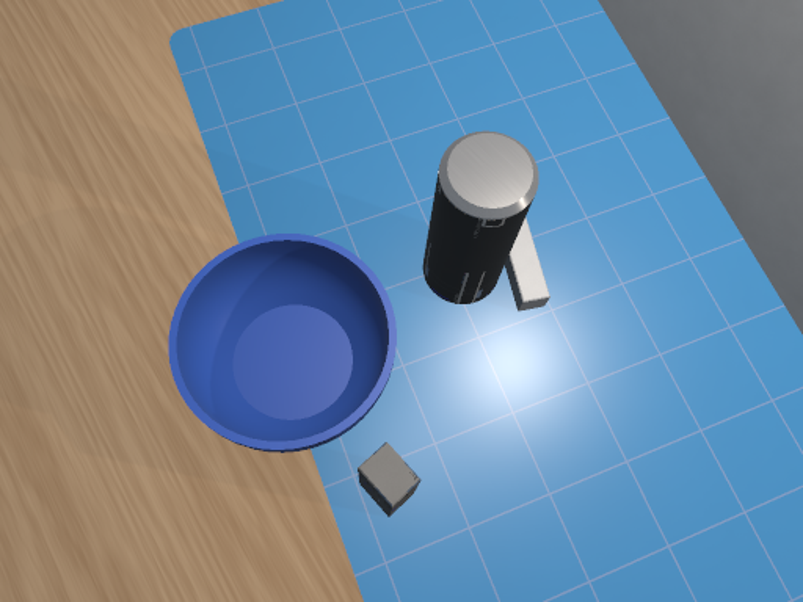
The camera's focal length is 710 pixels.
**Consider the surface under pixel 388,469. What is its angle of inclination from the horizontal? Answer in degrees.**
0

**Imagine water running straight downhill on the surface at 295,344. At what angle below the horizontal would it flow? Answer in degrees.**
0

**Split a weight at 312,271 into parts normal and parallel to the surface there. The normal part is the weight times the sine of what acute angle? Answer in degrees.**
25

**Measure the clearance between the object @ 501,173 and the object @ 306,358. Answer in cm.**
3.8

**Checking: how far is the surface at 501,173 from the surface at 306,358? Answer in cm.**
18.0

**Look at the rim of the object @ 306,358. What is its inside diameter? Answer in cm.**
12.2

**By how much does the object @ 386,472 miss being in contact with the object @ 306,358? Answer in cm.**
2.2

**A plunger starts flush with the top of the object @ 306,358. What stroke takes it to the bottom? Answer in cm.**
5.3

